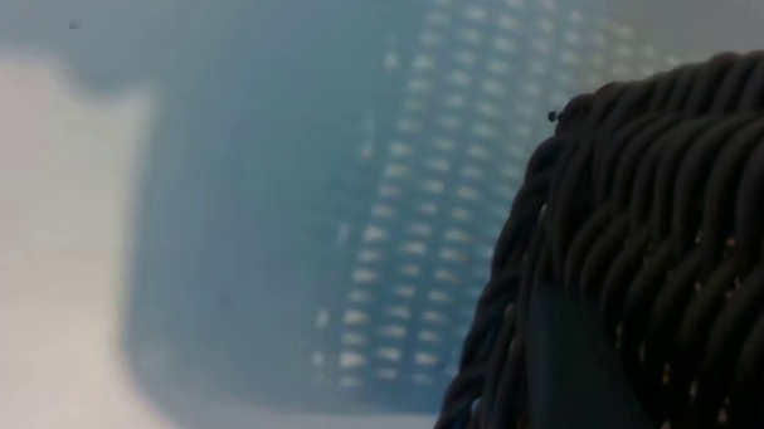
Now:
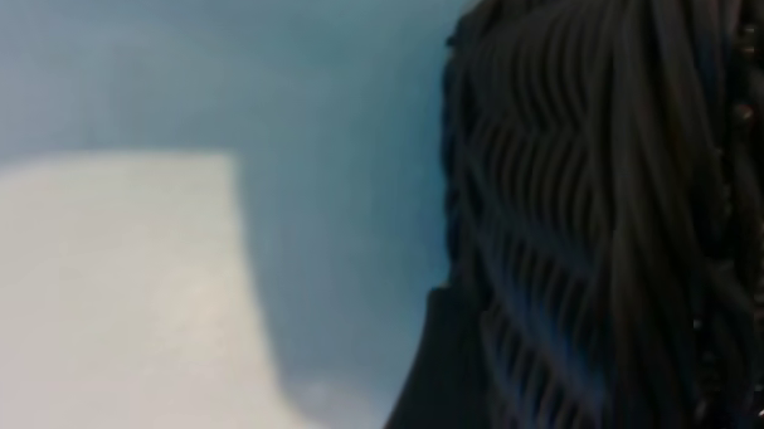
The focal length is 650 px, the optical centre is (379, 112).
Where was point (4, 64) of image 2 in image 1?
out of view
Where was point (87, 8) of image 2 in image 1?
out of view
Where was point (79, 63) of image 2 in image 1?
out of view
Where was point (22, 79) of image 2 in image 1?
out of view
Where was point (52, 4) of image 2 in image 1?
out of view
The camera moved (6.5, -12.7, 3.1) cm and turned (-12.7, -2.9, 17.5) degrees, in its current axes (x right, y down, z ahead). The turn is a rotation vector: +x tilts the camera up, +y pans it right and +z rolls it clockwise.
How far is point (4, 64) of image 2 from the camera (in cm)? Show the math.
Match in image 1: out of view, so can't triangulate
Estimated depth: about 13.1 cm
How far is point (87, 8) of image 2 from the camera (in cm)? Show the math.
Match in image 1: out of view, so can't triangulate
Estimated depth: about 13.5 cm
